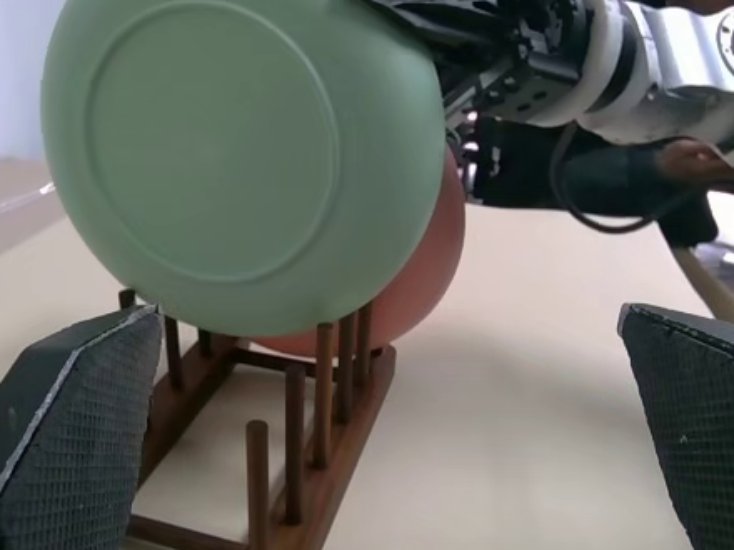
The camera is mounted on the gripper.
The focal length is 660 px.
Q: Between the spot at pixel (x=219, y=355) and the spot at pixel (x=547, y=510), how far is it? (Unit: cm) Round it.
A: My estimate is 20 cm.
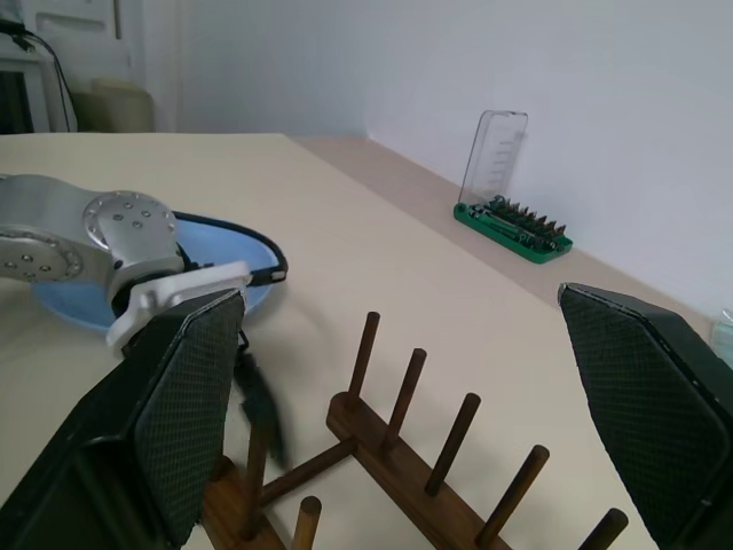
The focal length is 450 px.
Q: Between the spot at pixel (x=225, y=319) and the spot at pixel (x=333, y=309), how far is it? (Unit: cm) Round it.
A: My estimate is 32 cm.
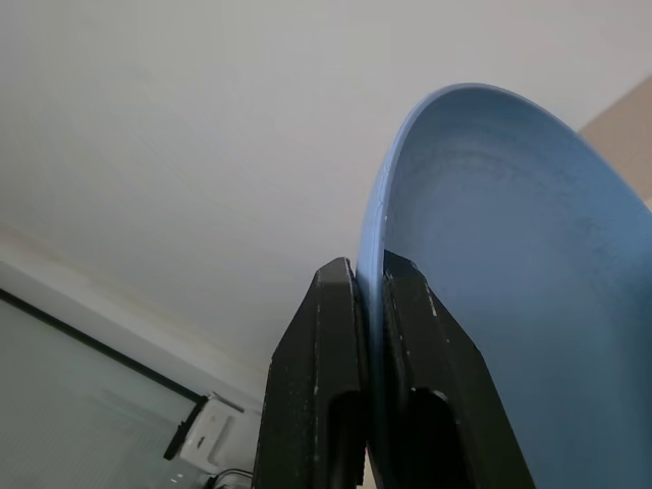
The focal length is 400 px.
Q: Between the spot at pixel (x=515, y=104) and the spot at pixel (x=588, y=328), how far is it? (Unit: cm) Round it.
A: My estimate is 10 cm.
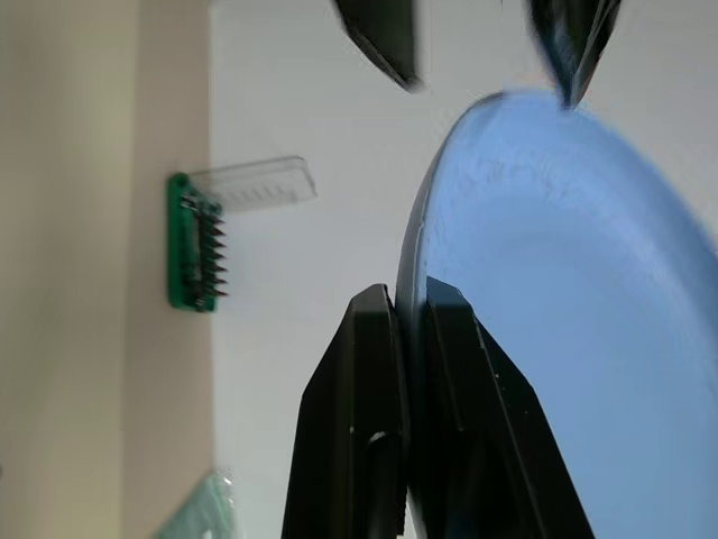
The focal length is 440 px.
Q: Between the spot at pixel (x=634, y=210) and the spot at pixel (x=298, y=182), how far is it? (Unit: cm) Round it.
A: My estimate is 48 cm.
